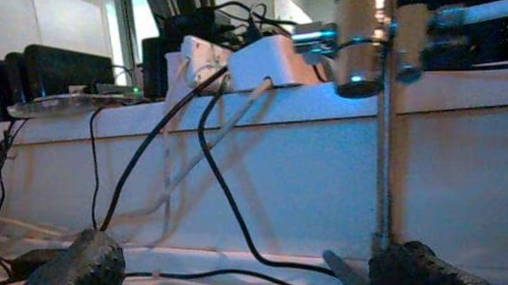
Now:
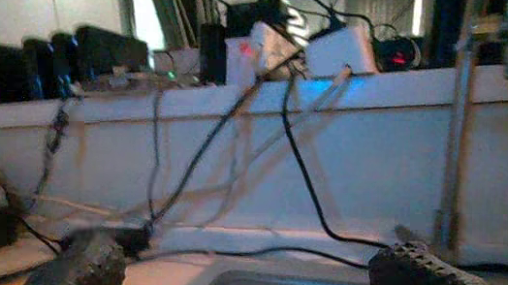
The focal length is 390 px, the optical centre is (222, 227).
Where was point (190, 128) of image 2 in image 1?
[128, 147]
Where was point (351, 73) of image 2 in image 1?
[272, 85]
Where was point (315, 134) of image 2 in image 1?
[244, 150]
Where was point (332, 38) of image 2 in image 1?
[251, 49]
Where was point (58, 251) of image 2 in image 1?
[10, 272]
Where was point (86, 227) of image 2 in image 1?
[44, 247]
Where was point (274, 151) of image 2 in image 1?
[206, 169]
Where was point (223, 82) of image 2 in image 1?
[160, 99]
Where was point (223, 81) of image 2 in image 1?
[161, 98]
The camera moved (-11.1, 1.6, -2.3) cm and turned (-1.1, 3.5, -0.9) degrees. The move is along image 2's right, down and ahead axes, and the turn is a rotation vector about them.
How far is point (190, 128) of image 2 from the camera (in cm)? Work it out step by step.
In image 1: (128, 147)
Lens distortion: small
With the camera's turn undone = (128, 147) rotated by (1.1, -3.5, 0.9) degrees = (103, 136)
Shift in x = 103 - 190 = -87 px
Pixels from centre = 103 - 222 = -119 px
Depth = (focal length × move right - pixels from centre × move ahead) / shift = (390 × (-11.1) - (-119) × (-2.3)) / (-87) = (-4329 - 273.7) / (-87) = -4602.7 / (-87) = 52.9 cm
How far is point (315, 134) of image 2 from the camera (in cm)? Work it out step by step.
In image 1: (244, 150)
Lens distortion: small
With the camera's turn undone = (244, 150) rotated by (1.1, -3.5, 0.9) degrees = (221, 142)
Shift in x = 221 - 315 = -94 px
Pixels from centre = 221 - 222 = -1 px
Depth = (focal length × move right - pixels from centre × move ahead) / shift = (390 × (-11.1) - (-1) × (-2.3)) / (-94) = (-4329 - 2.3) / (-94) = -4331.3 / (-94) = 46.1 cm
